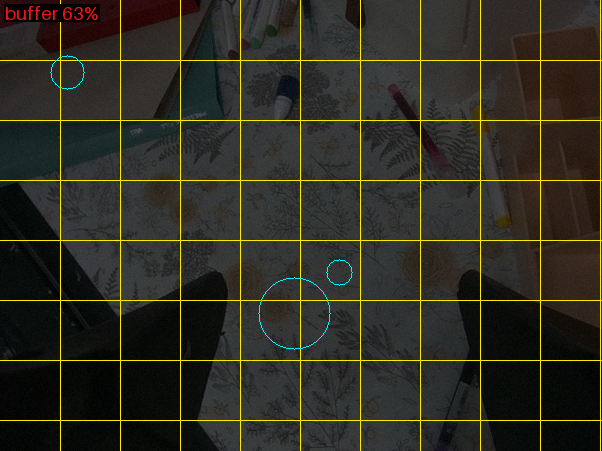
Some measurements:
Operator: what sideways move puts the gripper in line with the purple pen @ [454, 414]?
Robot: 8.5cm right
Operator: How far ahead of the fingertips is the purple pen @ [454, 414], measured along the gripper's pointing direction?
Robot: 0.8cm
